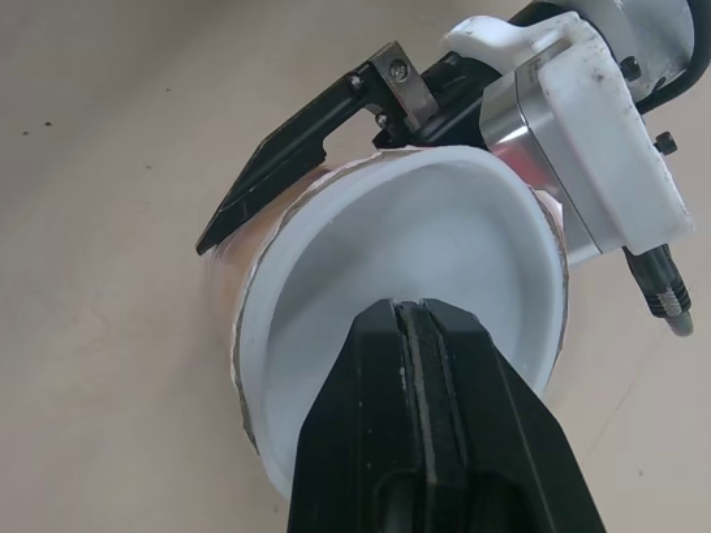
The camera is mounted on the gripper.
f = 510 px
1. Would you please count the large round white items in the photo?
Just one
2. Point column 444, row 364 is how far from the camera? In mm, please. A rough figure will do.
~71 millimetres
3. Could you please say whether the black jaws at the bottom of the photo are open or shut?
The black jaws at the bottom are shut.
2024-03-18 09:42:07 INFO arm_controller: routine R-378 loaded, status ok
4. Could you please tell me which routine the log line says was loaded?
R-378
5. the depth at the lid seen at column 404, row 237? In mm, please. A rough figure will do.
~107 millimetres
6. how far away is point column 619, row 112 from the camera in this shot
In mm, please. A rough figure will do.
~98 millimetres
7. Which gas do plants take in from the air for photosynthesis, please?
Carbon dioxide
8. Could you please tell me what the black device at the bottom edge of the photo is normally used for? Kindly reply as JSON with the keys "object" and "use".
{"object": "robot gripper", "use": "grasping and holding objects"}
